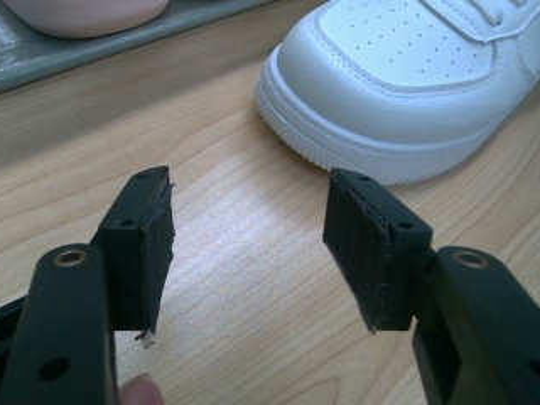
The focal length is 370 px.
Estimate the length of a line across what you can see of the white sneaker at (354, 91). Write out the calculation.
True size ≈ 14.4 cm
Edge pixels: (257, 91), (527, 91)
Apparent size = 527 - 257 = 270 px
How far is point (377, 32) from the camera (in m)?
0.159
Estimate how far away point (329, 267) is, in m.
0.164
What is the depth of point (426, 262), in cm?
7.6
